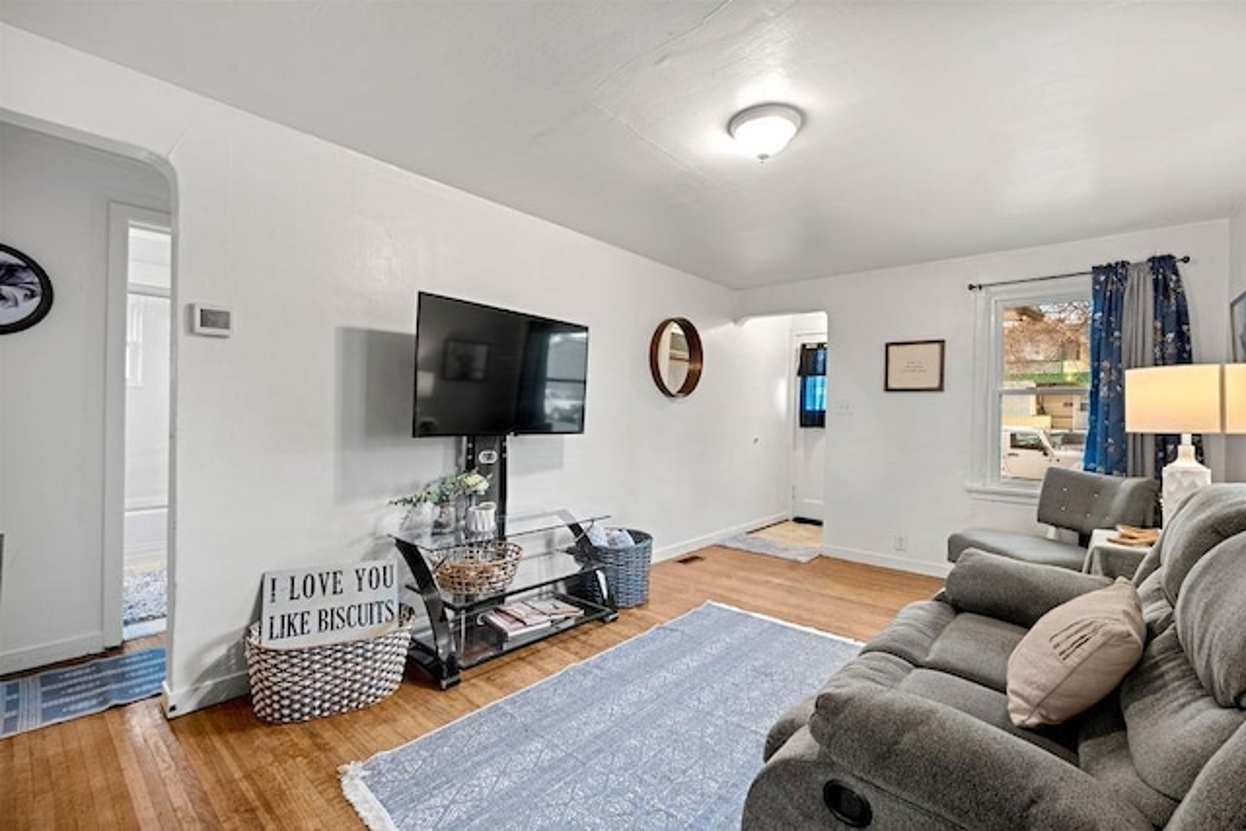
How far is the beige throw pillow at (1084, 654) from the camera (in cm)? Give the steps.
Endpoints: (1006, 694), (1146, 624)
Actual size ≈ 33.2 cm
Size in pixels = √((1146 − 1006)² + (694 − 624)²) = 157 px
Focal length ≈ 550 px
Depth = focal length × actual size / size in pixels = 550 × 33.2 / 157 = 116.3 cm
